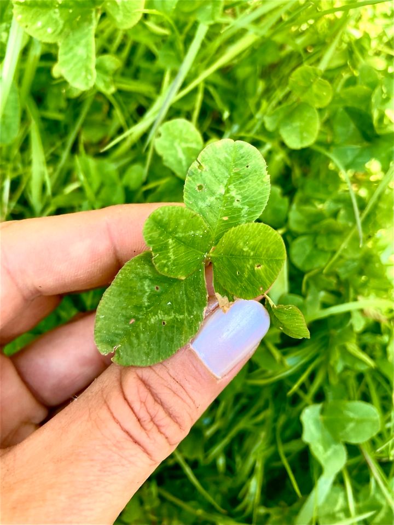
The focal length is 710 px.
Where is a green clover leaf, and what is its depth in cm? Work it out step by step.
Location: (183, 257)
Edge pixels: (119, 362), (265, 165)
Size in the image = √((265 − 119)² + (362 − 165)²) = 245 px
Real size ≈ 5.2 cm
Distance from the camera = focal length × real size ÷ size in the image = 710 × 5.2 ÷ 245 = 15.1 cm
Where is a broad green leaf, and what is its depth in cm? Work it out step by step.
Location: (148, 313)
Edge pixels: (98, 346), (204, 275)
Size in the image = √((204 − 98)² + (346 − 275)²) = 128 px
Real size ≈ 2.7 cm
Distance from the camera = focal length × real size ÷ size in the image = 710 × 2.7 ÷ 128 = 15.0 cm
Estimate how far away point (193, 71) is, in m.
0.200
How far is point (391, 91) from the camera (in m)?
0.185
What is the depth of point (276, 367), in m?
0.200
